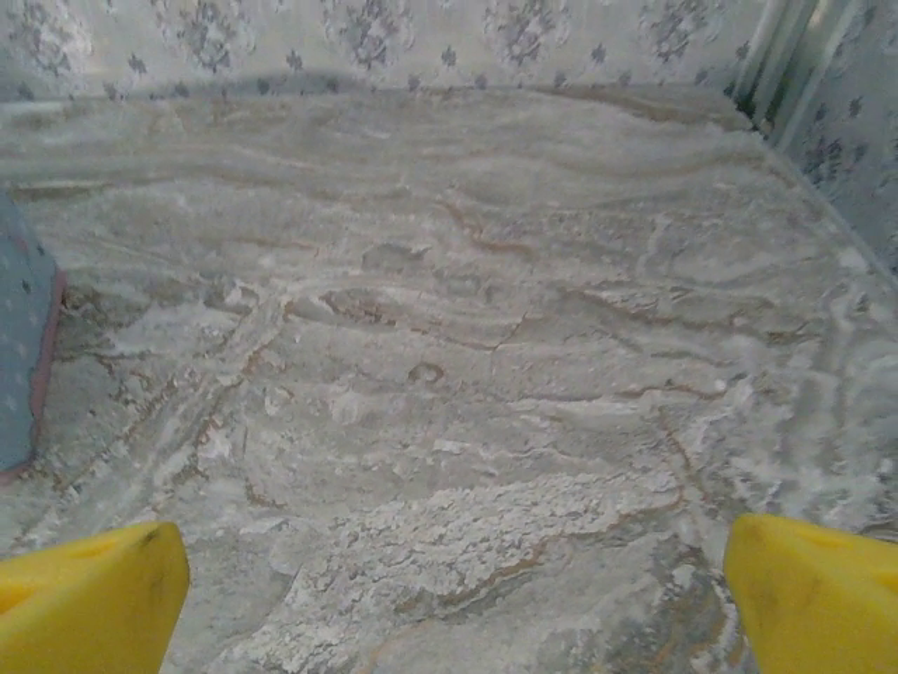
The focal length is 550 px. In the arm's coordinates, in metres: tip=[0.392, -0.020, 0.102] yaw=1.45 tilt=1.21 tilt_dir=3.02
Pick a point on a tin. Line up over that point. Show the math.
Tin: pixel (21, 353)
Going straight down, the gripper lands at: (453, 671)
Offset right in the image ≈ -0.172 m
Offset up in the image ≈ 0.105 m
Image right, in the arm's axes = (cos(yaw), sin(yaw)) = (cos(1.45), sin(1.45)) = (0.121, 0.993)
Image up, in the arm's axes = (-sin(yaw), cos(yaw)) = (-0.993, 0.121)
Move = offset right × image right + offset up × image up = -0.172 × (0.121, 0.993) + 0.105 × (-0.993, 0.121) = (-0.125, -0.158) m
Target = tip + move = (0.392, -0.020) + (-0.125, -0.158) = (0.267, -0.178) m
Length of the move = √((-0.125)² + (-0.158)²) = 0.201 m
Already lined up (within 0.02 m)? 0.201 ≥ 0.02, so no
